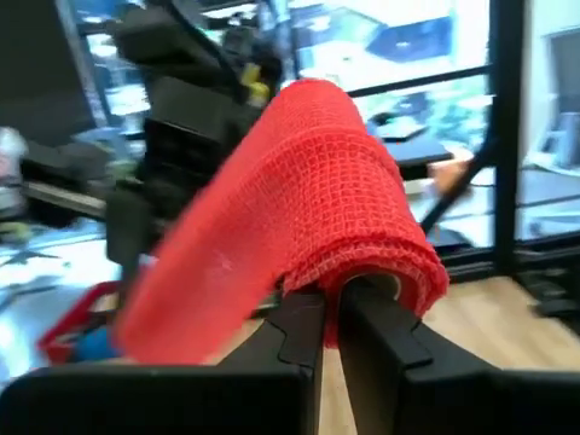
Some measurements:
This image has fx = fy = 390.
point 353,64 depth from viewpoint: 3216 mm
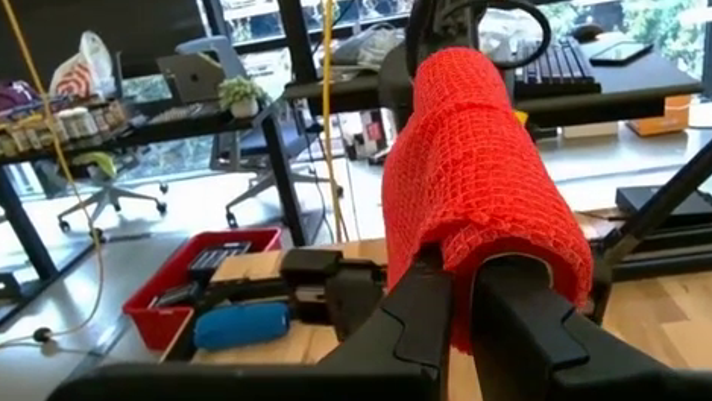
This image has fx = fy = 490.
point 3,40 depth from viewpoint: 3574 mm
